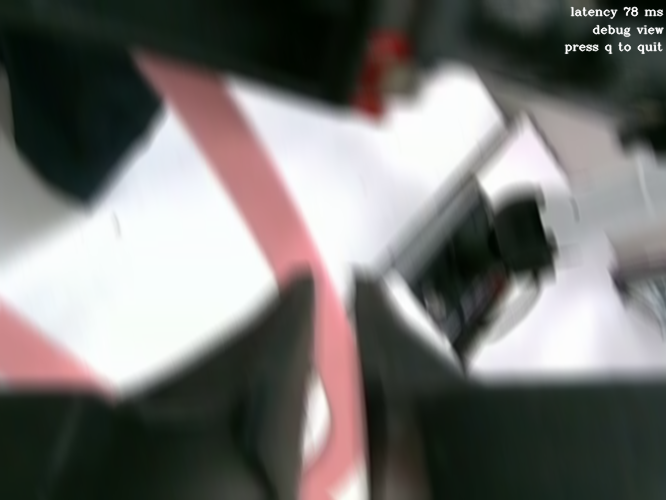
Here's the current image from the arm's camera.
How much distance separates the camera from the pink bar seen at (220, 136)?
Roughly 16.5 centimetres.
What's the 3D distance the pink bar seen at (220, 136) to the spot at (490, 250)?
Roughly 51.5 centimetres.
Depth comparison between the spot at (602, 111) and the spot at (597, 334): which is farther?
The spot at (597, 334), it's more distant.
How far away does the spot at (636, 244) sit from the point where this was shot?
Looks like 86.9 centimetres.
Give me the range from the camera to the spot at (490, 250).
Its depth is about 63.6 centimetres.
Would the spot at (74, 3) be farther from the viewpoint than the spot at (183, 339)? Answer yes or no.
No
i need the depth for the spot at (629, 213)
I'd say 49.6 centimetres.
